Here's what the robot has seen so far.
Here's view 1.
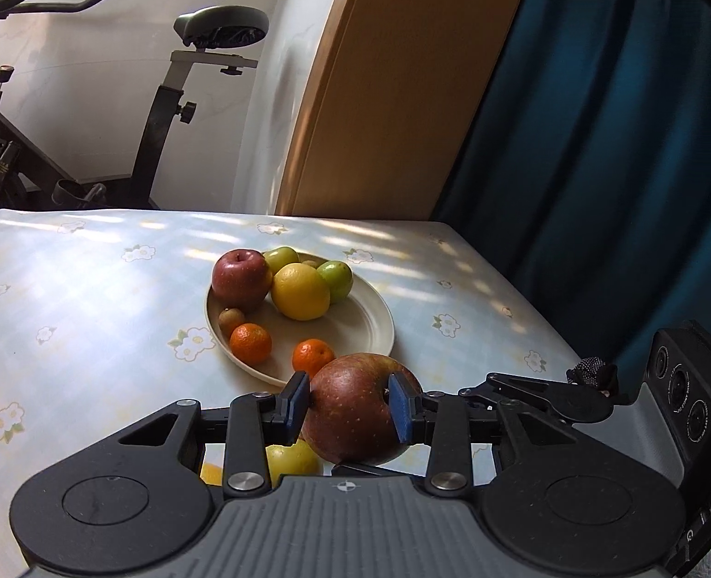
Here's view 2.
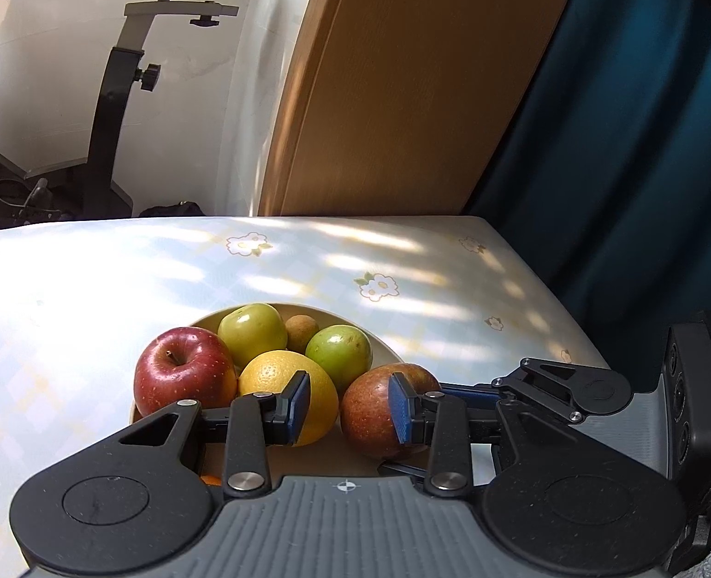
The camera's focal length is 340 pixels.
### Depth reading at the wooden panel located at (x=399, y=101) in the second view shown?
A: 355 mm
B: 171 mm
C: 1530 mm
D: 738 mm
A

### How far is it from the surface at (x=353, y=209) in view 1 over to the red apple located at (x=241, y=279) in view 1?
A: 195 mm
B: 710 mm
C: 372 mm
C

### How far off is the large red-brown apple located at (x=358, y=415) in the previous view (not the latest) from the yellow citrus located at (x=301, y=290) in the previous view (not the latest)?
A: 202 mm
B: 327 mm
A

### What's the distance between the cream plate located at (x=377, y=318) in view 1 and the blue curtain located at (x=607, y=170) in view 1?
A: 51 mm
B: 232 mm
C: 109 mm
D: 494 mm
D

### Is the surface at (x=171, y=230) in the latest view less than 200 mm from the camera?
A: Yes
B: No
B

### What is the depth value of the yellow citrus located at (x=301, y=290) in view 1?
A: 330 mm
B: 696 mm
A

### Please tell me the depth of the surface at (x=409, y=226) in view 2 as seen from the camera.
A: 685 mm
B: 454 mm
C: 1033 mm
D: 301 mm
B

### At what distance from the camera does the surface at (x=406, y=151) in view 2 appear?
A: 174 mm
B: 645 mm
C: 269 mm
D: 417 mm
D

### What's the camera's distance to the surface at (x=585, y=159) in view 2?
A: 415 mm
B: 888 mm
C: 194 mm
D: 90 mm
A

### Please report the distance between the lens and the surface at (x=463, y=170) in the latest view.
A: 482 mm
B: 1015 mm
A

